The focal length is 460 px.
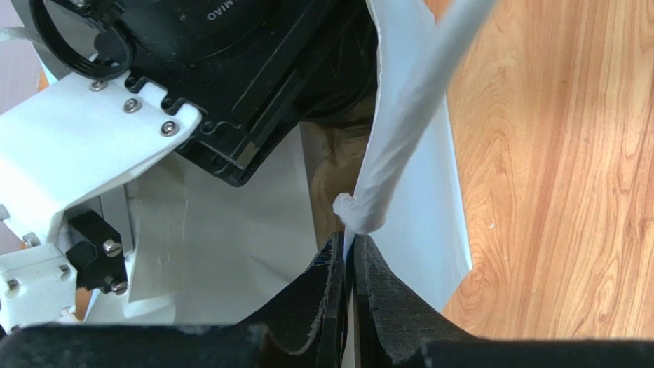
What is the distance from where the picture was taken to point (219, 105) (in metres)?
0.15

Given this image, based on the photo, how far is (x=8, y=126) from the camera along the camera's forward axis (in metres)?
0.16

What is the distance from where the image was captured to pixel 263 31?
158 millimetres

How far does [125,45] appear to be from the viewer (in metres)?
0.16

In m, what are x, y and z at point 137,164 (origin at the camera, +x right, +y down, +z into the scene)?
(-0.063, -0.007, 0.155)

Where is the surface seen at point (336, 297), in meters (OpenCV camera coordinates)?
(0.002, 0.023, 0.090)

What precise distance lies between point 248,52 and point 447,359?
143 millimetres

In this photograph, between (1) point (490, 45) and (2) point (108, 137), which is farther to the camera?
(1) point (490, 45)

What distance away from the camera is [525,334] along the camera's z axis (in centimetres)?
33.7

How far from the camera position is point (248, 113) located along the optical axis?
0.514ft

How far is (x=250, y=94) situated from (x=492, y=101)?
253mm

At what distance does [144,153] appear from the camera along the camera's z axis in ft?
0.51

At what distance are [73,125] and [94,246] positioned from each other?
0.04 m

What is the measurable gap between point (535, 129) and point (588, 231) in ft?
0.28

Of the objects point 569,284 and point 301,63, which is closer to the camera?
point 301,63

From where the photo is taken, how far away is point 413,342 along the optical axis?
0.220 feet

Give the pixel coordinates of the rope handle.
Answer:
(429, 79)

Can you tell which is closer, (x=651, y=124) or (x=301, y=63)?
(x=301, y=63)
